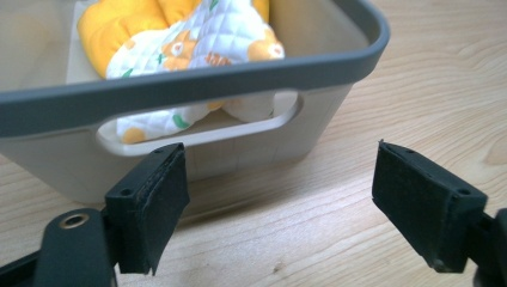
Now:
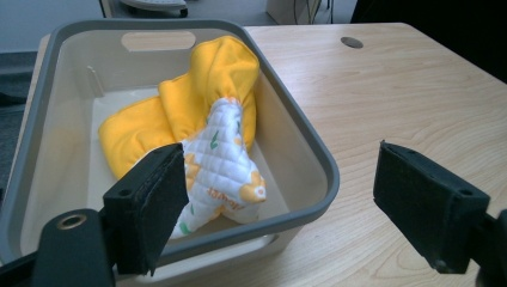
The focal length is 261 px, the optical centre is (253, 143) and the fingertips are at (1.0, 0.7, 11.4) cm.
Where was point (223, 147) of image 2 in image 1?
[224, 1]
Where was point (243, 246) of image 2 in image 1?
[252, 125]
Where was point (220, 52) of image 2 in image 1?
out of view
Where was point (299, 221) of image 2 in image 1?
[337, 75]
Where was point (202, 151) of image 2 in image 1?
[200, 23]
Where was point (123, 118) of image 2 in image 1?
[106, 8]
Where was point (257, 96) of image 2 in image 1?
out of view
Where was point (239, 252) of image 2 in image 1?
[249, 131]
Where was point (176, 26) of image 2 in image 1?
out of view
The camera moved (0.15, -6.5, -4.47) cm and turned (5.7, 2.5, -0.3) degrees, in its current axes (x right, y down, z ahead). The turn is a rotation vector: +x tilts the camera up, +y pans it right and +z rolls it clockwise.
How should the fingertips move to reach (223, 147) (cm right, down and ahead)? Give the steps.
Same point in image 1: (224, 1)
Lens distortion: small
With the camera's turn undone = (224, 1) rotated by (-5.7, -2.5, 0.3) degrees = (215, 32)
Disparity in y = 32 - 147 = -115 px
Pixels from centre = 32 - 143 = -111 px
Depth = (focal length * move down - pixels from centre * move ahead) / disparity = (261 * (-6.5) - (-111) * (-4.47)) / (-115) = (-1696.5 - 496.17) / (-115) = -2192.67 / (-115) = 19.1 cm
Right of the camera = (x - centre x) * depth / focal length = (223 - 253) * 19.1 / 261 = -2.2 cm
Down from the camera = (y - centre y) * depth / focal length = (147 - 143) * 19.1 / 261 = 0.3 cm
Offset = (right, down, depth) - fingertips = (-2.2, 0.3, 19.1) - (1.0, 0.7, 11.4) = (-3.2, -0.4, 7.7) cm
Between the fingers? no
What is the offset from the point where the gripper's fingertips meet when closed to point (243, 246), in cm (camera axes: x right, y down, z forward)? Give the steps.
Same point in image 1: (252, 125)
Lens distortion: small
With the camera's turn undone = (252, 125) rotated by (-5.7, -2.5, 0.3) degrees = (241, 151)
Disparity in y = 151 - 246 = -95 px
Pixels from centre = 151 - 143 = 8 px
Depth = (focal length * move down - pixels from centre * move ahead) / disparity = (261 * (-6.5) - 8 * (-4.47)) / (-95) = (-1696.5 - (-35.76)) / (-95) = -1660.74 / (-95) = 17.5 cm
Right of the camera = (x - centre x) * depth / focal length = (243 - 253) * 17.5 / 261 = -0.7 cm
Down from the camera = (y - centre y) * depth / focal length = (246 - 143) * 17.5 / 261 = 6.9 cm
Offset = (right, down, depth) - fingertips = (-0.7, 6.9, 17.5) - (1.0, 0.7, 11.4) = (-1.7, 6.2, 6.1) cm
Between the fingers? no
